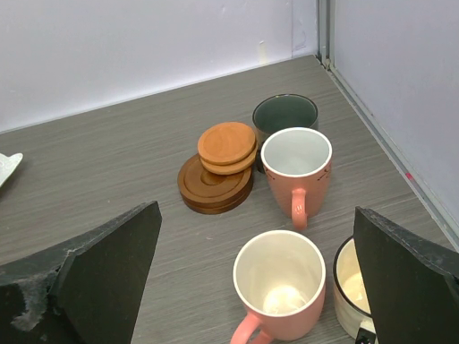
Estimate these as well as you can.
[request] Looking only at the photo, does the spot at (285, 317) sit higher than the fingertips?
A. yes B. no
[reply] B. no
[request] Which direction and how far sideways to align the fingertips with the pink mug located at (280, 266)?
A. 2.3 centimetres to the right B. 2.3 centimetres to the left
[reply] A. 2.3 centimetres to the right
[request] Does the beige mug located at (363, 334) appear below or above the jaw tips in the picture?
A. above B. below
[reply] B. below
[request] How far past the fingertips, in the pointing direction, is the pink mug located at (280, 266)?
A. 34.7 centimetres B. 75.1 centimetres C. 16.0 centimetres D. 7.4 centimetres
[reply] D. 7.4 centimetres
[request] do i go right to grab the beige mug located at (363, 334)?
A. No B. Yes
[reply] B. Yes
